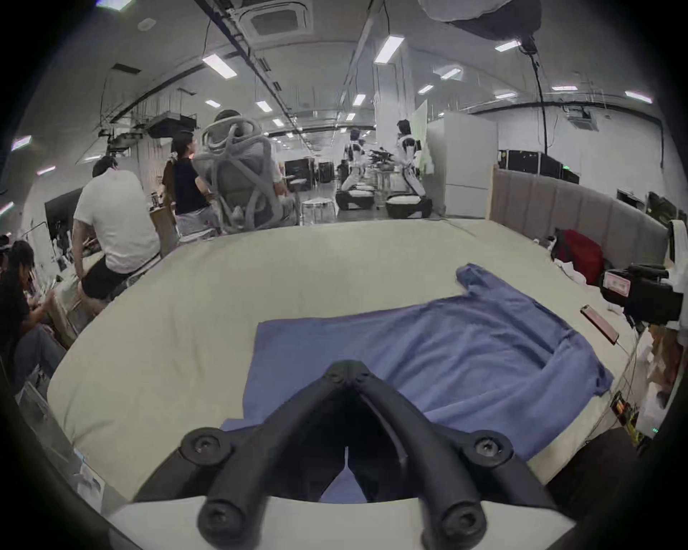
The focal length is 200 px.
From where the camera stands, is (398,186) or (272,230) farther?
(398,186)

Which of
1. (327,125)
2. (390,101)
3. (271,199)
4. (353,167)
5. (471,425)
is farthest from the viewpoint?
(327,125)

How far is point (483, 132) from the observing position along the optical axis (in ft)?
7.080

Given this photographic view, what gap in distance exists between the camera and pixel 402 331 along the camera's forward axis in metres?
0.344

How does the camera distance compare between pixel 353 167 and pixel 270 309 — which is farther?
pixel 353 167

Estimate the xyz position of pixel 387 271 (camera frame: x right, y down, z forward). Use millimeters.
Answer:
(120, -13, 556)

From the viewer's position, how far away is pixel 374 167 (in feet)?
10.992

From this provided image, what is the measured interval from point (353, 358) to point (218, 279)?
0.507 m

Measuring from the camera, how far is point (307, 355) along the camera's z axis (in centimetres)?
30.9

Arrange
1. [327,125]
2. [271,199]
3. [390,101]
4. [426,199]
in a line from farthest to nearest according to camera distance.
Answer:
[327,125], [390,101], [426,199], [271,199]

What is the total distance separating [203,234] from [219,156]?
0.705m

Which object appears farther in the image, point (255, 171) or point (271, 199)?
point (271, 199)

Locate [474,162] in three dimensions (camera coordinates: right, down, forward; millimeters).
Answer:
(2025, -1775, 2440)

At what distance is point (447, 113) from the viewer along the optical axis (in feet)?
6.932

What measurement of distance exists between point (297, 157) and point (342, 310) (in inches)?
302.03

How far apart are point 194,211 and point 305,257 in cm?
122.3

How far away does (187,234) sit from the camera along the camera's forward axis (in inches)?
49.16

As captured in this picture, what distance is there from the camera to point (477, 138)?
2226 mm

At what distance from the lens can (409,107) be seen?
166.40 inches

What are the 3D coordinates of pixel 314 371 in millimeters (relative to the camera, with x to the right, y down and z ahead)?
(-44, 142, 279)

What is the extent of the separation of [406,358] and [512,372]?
189mm

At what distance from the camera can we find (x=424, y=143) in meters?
2.956

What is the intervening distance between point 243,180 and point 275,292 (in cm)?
85.5
